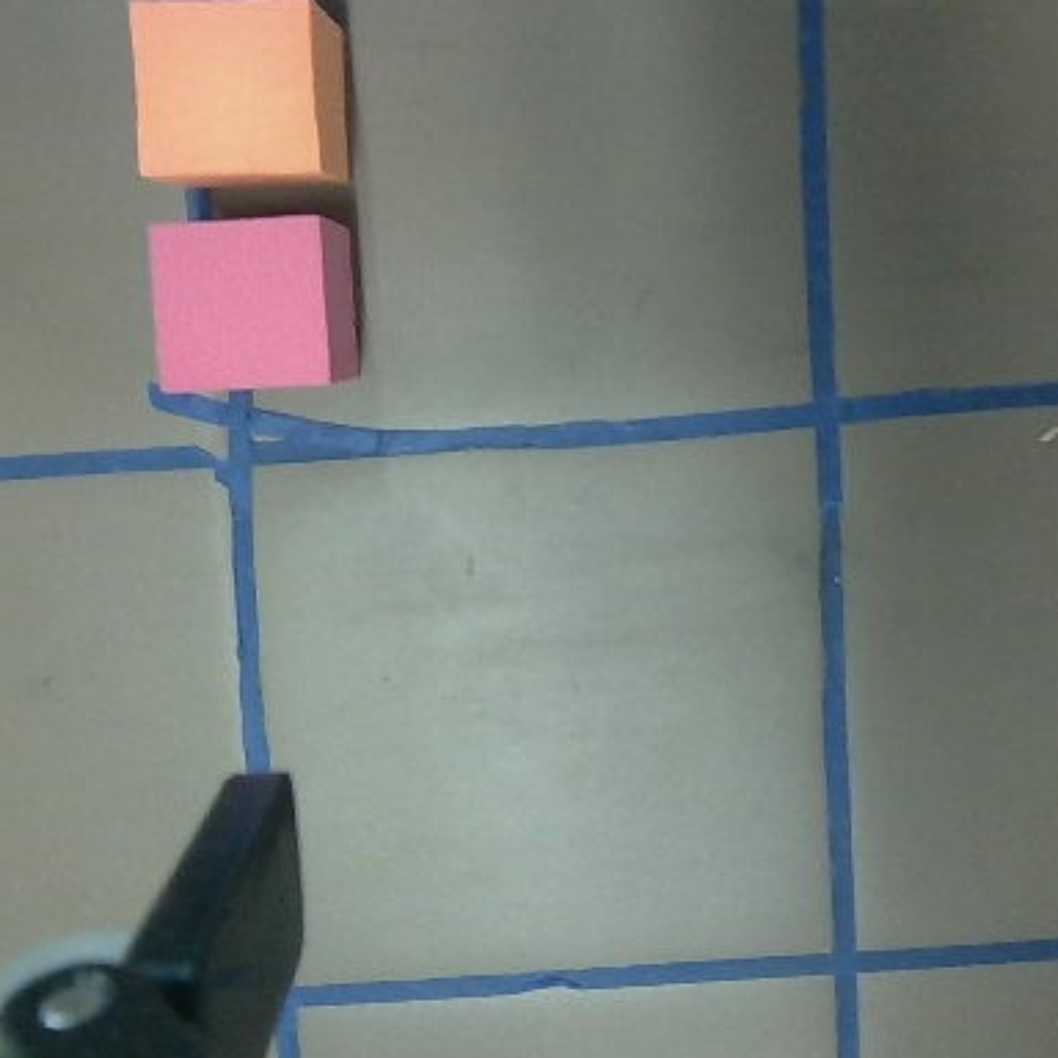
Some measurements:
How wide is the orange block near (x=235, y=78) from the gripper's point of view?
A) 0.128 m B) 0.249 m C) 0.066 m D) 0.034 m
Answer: C
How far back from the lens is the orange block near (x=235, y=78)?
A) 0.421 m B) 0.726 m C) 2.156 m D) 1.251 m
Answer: A
